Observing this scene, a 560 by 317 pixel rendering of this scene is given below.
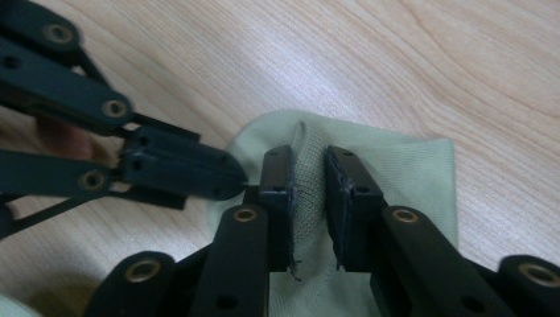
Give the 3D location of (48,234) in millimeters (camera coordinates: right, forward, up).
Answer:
(-99, 122, -33)

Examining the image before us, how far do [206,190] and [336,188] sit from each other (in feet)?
0.13

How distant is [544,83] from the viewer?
0.12 meters

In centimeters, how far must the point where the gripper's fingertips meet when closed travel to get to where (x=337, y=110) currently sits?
3.5

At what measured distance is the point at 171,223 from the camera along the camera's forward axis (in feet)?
0.39

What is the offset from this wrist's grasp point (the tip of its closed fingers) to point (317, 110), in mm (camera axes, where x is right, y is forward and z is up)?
(8, 15, 28)

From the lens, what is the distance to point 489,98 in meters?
0.12

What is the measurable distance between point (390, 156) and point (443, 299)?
0.06m

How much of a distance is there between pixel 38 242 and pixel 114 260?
0.116ft

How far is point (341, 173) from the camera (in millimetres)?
81

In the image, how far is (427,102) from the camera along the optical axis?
12.4cm

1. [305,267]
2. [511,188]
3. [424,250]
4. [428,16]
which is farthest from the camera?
[428,16]

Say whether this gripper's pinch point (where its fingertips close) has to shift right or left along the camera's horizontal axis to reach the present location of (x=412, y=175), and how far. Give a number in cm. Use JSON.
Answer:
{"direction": "right", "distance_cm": 3.6}

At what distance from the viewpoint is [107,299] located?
0.158ft

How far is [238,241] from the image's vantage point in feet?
0.19

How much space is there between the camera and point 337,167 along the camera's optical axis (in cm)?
8.5

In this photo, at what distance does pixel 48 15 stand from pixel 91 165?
0.130 feet

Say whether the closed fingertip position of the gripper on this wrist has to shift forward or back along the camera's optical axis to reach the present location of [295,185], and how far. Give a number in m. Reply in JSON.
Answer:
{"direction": "back", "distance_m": 0.029}

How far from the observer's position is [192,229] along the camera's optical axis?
0.12 meters

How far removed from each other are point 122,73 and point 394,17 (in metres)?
0.14

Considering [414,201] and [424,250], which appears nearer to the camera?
[424,250]

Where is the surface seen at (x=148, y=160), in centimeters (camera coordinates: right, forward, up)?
(-3.6, 8.0, -0.1)

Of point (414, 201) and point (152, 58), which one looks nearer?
point (414, 201)

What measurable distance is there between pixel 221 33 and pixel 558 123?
15.3 centimetres

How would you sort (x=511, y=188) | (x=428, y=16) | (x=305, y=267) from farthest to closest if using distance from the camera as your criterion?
(x=428, y=16) → (x=511, y=188) → (x=305, y=267)

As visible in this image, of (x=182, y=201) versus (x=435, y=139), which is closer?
(x=182, y=201)

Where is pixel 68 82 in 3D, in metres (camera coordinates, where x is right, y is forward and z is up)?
(-0.053, 0.071, 0.019)
